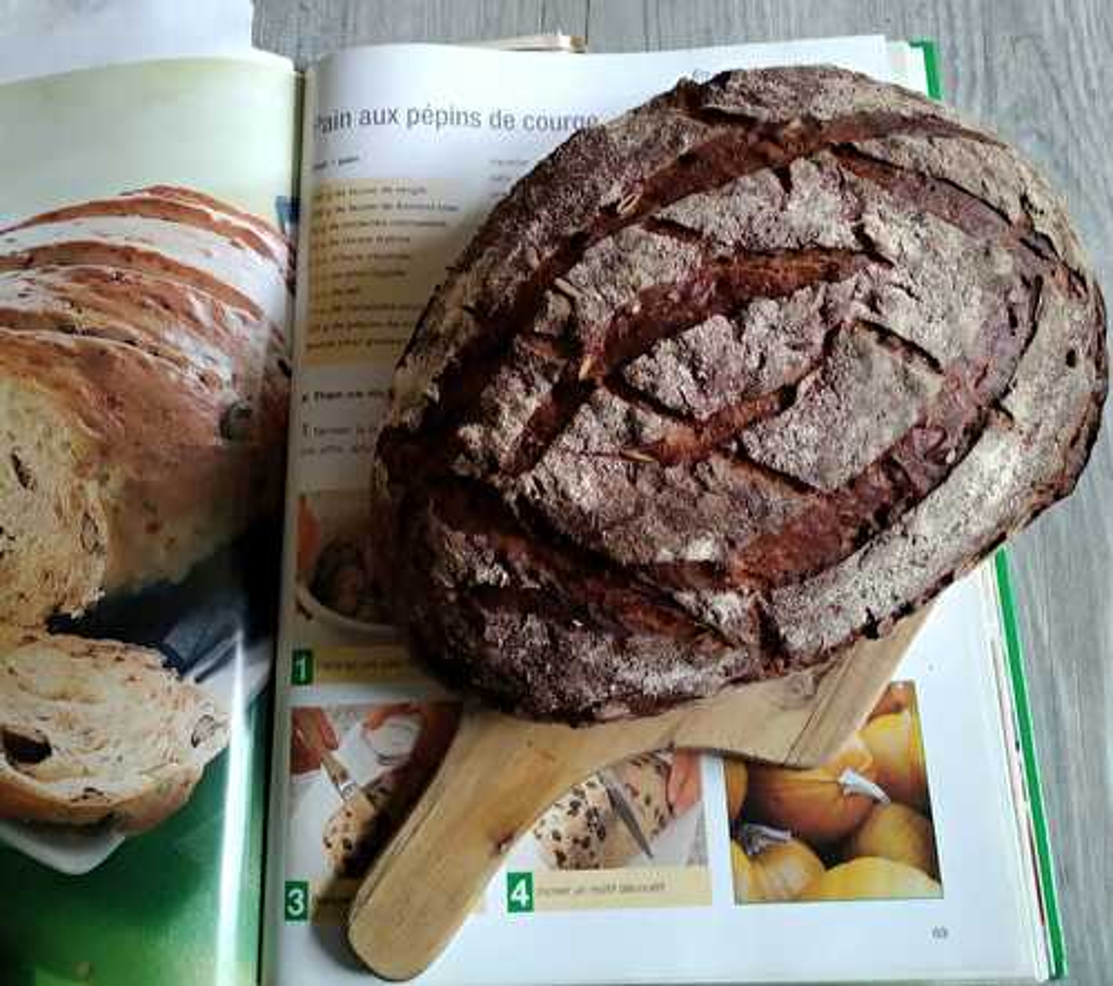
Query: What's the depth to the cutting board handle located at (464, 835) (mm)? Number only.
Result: 508
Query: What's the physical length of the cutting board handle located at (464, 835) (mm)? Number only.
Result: 92
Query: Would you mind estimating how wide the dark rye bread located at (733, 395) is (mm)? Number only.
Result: 162
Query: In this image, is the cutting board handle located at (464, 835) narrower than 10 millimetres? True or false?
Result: False.
